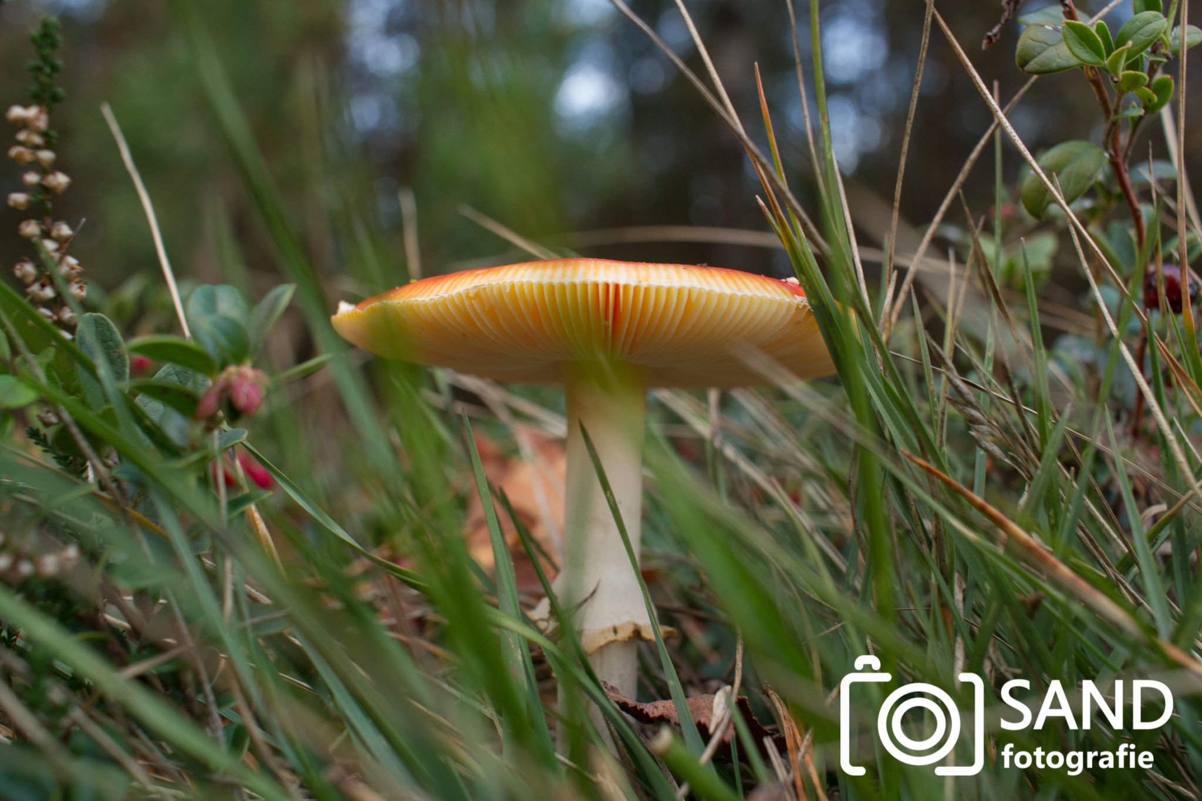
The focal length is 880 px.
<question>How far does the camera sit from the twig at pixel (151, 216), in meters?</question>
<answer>Estimated at 0.210 meters.</answer>
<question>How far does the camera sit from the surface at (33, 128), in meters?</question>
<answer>Estimated at 0.176 meters.</answer>
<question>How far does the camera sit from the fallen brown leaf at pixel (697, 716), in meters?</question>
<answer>Estimated at 0.185 meters.</answer>
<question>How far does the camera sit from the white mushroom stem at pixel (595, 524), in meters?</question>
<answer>Estimated at 0.230 meters.</answer>
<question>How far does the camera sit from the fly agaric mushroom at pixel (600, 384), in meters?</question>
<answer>Estimated at 0.206 meters.</answer>
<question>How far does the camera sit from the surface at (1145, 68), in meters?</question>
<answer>Estimated at 0.192 meters.</answer>
